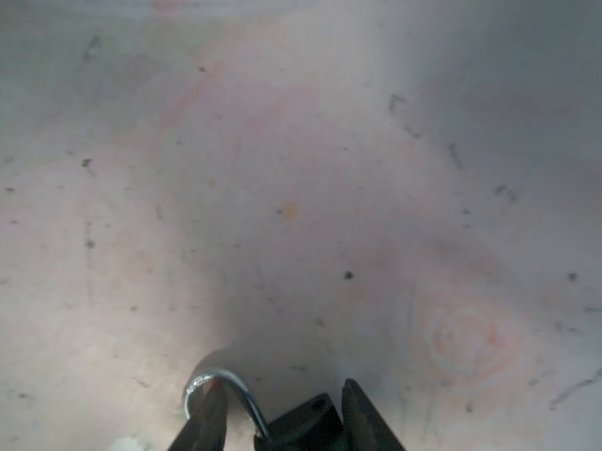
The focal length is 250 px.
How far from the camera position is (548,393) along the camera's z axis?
11.0cm

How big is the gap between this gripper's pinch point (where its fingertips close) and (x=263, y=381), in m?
0.008

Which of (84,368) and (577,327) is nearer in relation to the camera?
(84,368)

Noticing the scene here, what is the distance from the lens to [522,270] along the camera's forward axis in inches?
4.29

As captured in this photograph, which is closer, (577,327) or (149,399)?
(149,399)

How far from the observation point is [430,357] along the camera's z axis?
103 millimetres

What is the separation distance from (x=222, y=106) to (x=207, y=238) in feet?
0.15

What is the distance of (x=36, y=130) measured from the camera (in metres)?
0.08

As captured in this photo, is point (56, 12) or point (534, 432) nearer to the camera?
point (56, 12)

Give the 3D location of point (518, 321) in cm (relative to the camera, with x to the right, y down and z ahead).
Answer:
(8.8, 3.7, 10.9)

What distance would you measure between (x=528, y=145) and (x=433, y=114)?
40mm

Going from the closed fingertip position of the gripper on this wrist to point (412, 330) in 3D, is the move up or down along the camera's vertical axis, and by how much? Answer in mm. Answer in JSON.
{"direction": "up", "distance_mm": 19}

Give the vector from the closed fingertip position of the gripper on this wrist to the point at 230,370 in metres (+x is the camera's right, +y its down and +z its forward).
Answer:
(-0.019, -0.007, 0.002)

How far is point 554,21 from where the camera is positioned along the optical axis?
4.36 inches

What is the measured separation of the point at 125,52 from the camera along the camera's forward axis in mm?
88

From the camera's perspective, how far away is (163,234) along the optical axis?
3.49 inches

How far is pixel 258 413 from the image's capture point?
0.09 metres

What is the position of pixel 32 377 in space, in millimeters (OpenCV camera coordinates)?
(-99, 52, 81)

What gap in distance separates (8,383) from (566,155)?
0.23 m

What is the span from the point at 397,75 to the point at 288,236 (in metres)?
0.07

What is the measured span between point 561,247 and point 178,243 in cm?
15.2

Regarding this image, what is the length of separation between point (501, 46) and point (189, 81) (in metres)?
0.12

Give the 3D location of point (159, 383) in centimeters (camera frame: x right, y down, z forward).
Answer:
(-5.4, 5.6, 8.7)

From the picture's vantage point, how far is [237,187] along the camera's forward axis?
0.09 metres

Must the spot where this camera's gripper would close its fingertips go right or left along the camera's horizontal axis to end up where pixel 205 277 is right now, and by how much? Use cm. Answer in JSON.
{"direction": "left", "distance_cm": 2.8}
